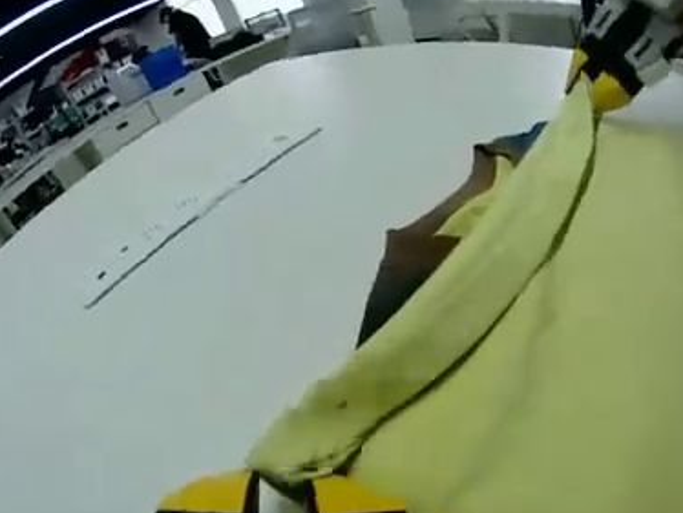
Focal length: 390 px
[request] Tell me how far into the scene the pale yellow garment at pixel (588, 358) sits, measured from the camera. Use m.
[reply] Looks like 0.120 metres.
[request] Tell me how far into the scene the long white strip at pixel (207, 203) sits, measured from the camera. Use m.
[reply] Looks like 0.328 metres.
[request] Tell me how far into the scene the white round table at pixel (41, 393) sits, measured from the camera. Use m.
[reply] Looks like 0.190 metres.
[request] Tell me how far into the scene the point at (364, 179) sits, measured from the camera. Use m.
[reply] Looks like 0.278 metres.
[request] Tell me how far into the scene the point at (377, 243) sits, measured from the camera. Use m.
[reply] Looks like 0.215 metres.
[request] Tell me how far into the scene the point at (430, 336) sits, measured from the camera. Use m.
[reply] Looks like 0.137 metres.
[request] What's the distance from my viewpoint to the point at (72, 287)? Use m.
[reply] Its depth is about 0.293 metres.
